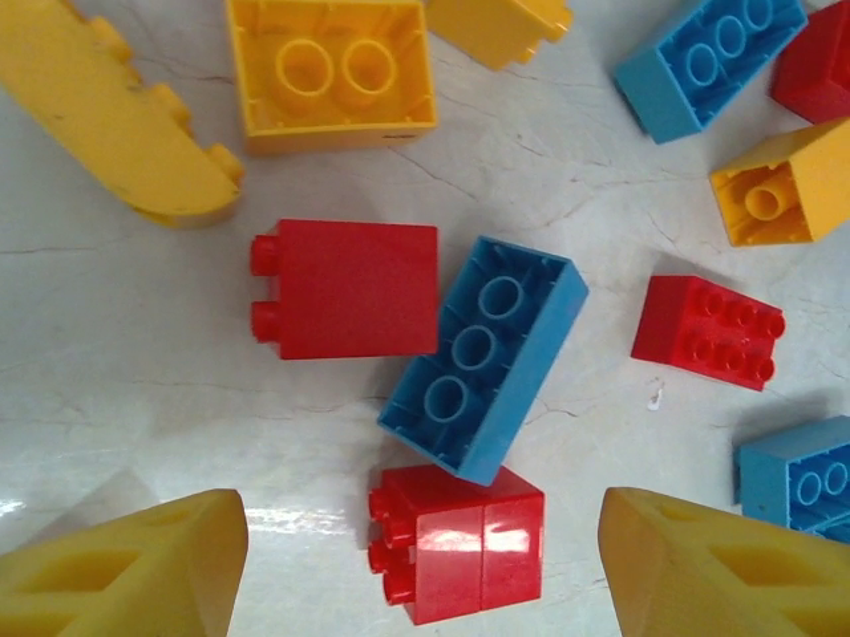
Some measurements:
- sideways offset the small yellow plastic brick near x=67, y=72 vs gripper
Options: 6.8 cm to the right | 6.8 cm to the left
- 6.8 cm to the left
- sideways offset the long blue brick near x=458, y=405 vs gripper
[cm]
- 1.1 cm to the right.
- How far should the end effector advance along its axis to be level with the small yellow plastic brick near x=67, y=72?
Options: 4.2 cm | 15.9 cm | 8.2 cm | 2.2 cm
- 4.2 cm
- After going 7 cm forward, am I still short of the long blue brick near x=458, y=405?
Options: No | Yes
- No
